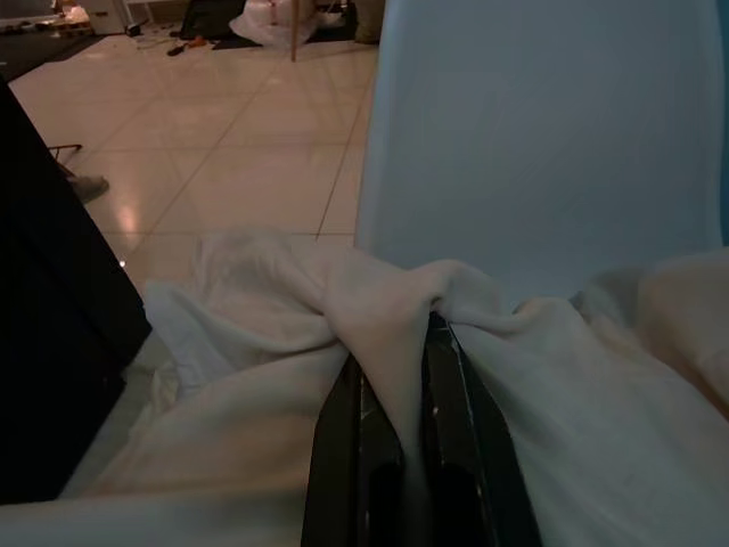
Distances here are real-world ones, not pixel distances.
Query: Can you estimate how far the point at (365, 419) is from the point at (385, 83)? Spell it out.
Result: thirty-five centimetres
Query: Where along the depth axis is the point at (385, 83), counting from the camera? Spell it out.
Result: thirty-eight centimetres
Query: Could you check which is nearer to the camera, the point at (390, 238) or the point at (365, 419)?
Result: the point at (365, 419)
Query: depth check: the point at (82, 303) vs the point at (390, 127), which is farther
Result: the point at (82, 303)
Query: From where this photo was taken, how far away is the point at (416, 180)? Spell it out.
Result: forty centimetres
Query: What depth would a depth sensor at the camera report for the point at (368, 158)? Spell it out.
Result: thirty-nine centimetres
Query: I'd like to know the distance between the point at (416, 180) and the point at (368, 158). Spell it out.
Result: four centimetres
